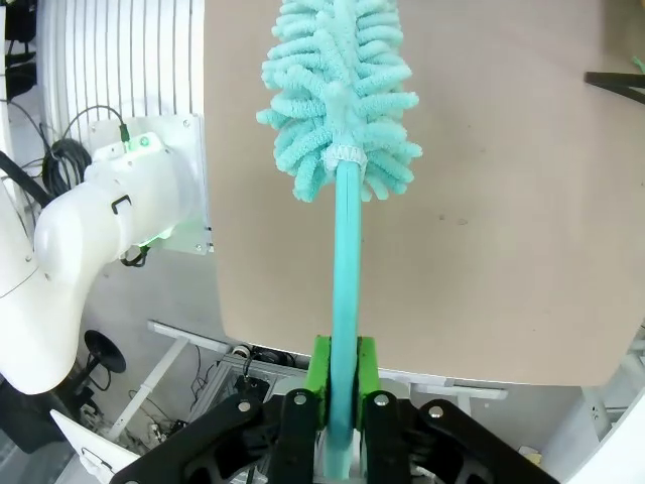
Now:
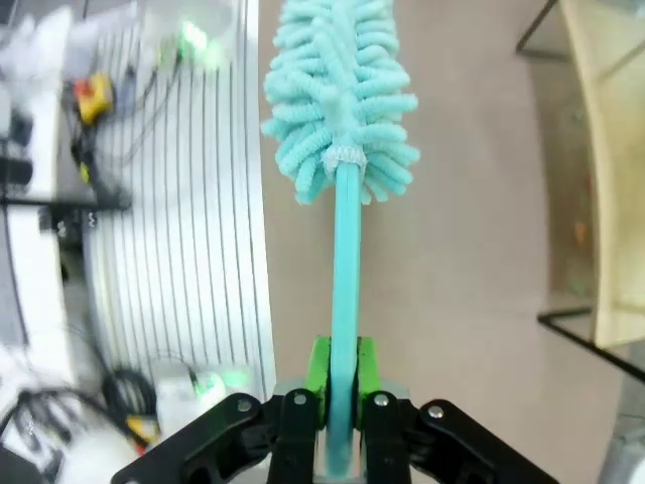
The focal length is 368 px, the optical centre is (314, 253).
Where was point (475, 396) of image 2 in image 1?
[440, 156]
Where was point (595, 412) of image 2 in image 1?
[615, 230]
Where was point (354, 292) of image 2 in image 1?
moved
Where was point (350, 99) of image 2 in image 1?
moved
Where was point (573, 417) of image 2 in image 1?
[585, 227]
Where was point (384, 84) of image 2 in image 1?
moved
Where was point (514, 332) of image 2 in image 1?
[500, 64]
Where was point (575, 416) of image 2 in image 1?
[588, 227]
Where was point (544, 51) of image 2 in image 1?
out of view
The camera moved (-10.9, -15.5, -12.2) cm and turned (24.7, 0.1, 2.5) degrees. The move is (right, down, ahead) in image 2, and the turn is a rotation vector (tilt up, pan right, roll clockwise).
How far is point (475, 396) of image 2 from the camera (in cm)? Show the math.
In image 1: (440, 156)
Lens distortion: too large to triangulate
Depth ≈ 46.4 cm
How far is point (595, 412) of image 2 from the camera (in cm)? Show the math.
In image 1: (615, 230)
Lens distortion: too large to triangulate
Depth ≈ 40.4 cm
